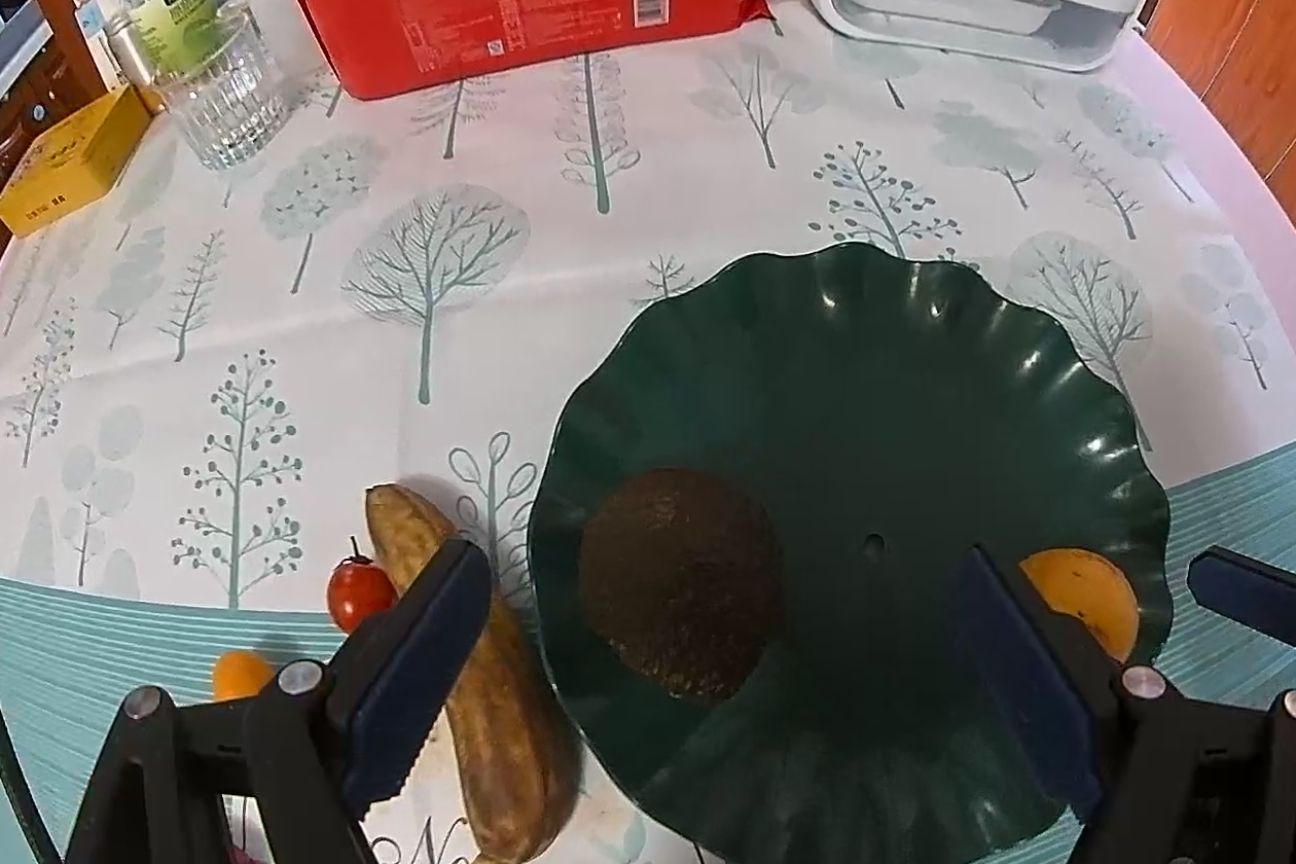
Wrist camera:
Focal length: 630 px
[request] hey, quick one: which side does the dark green scalloped plate @ (904, 416) need to scoot toward to be centred horizontally in the picture?
[reply] left
[request] in this photo, which way does the brown rough round fruit @ (681, 554) have to slide to end up at the dark green scalloped plate @ (904, 416): right or left?
[reply] right
[request] Check this for me: is the brown rough round fruit @ (681, 554) wider than 140 mm?
[reply] No
[request] Vertical direction only, in the image: which way is the brown rough round fruit @ (681, 554) from the dark green scalloped plate @ (904, 416), up or down?
[reply] down
